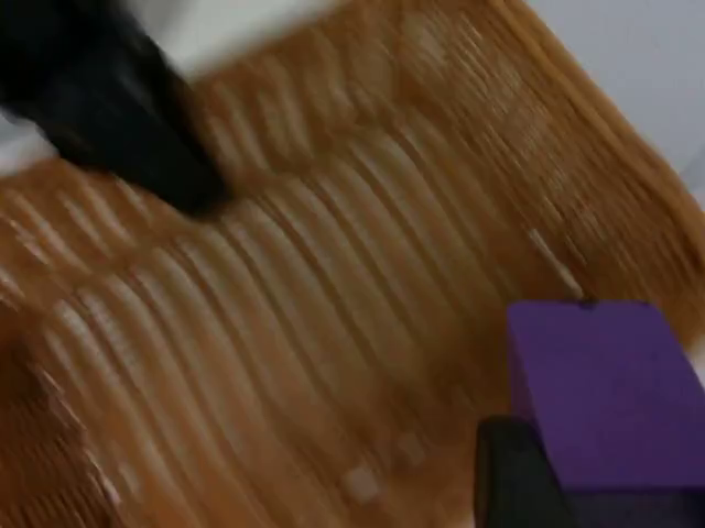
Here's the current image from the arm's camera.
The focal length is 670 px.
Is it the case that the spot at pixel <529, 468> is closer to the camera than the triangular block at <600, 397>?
Yep
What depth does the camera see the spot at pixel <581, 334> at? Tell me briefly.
I'd say 143 millimetres.
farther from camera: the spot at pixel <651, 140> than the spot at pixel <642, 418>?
Yep
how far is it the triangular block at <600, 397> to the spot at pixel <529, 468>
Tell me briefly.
Estimated: 44 millimetres.
